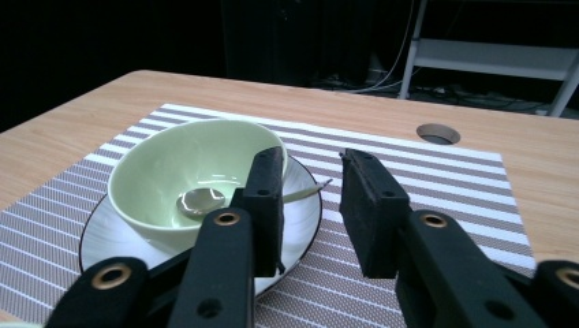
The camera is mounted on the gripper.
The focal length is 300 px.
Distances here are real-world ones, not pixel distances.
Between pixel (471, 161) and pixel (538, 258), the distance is 12 centimeters.
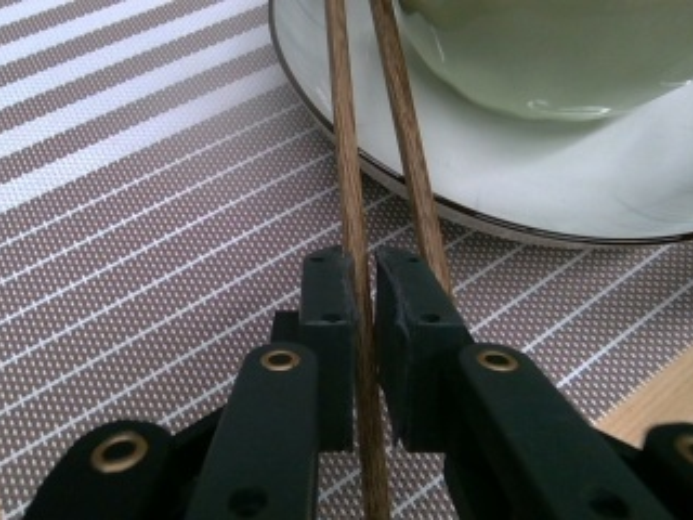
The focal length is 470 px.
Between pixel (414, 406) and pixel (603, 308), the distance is 10 centimeters.
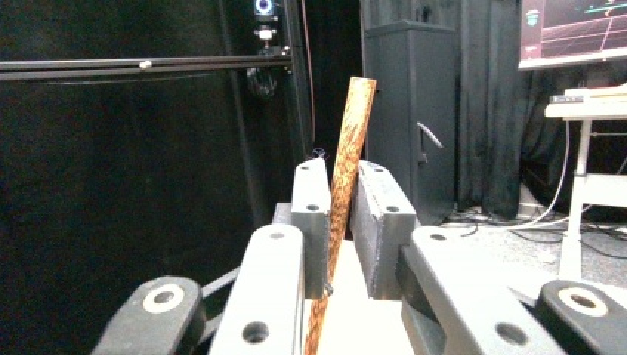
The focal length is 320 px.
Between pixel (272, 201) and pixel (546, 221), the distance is 152 centimeters.
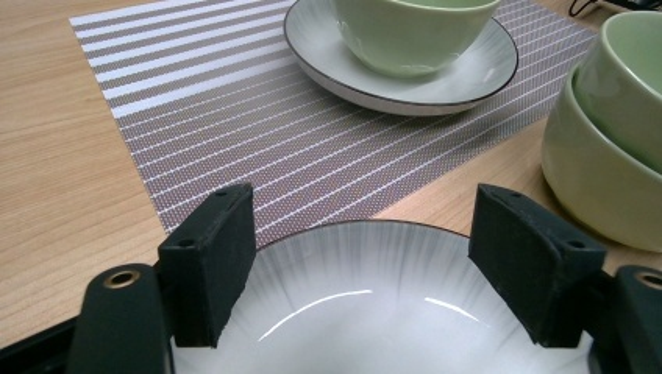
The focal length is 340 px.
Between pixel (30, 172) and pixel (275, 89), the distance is 16 centimeters.
